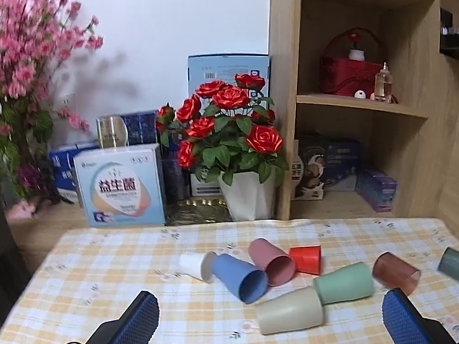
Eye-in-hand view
> I need the white cup at column 194, row 265 at the beige cup at column 297, row 310. Do I move it left or right in the picture?
Right
> Based on the photo, is the blue cup at column 244, row 279 too wide to grip with fingers that open to 0.036 m? Write 1 for yes and 0 for no.
1
> Hey, how would you shift the blue cup at column 244, row 279 so it ends up where the white cup at column 194, row 265 is? Use the camera's left/right, up/down and forward/back.
Left 0.101 m; up 0.025 m; forward 0.004 m
